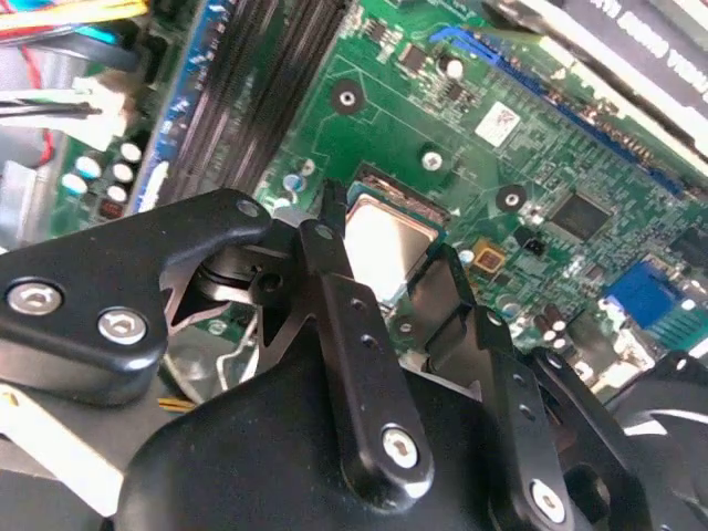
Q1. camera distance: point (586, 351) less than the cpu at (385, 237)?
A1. no

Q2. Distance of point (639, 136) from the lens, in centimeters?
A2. 10 centimeters.

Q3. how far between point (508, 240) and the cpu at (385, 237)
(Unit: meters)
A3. ~0.06 meters

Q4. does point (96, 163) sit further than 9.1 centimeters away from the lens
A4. yes

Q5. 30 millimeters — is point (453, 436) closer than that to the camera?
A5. no

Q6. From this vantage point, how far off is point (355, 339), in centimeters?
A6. About 8 centimeters from the camera.

